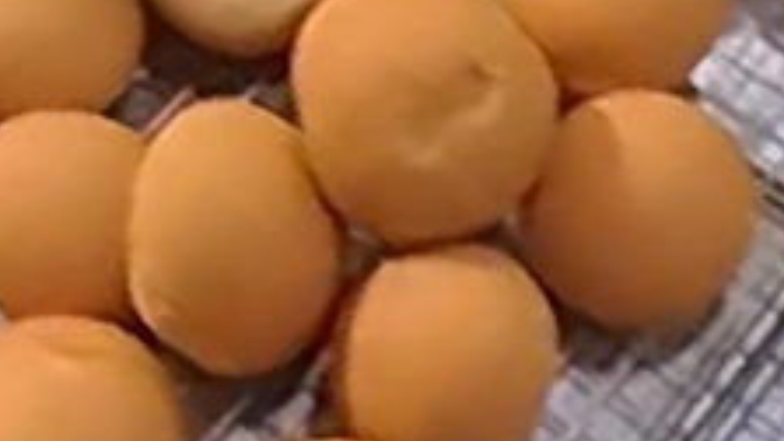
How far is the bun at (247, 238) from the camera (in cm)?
69.5
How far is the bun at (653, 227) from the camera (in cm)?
72.1
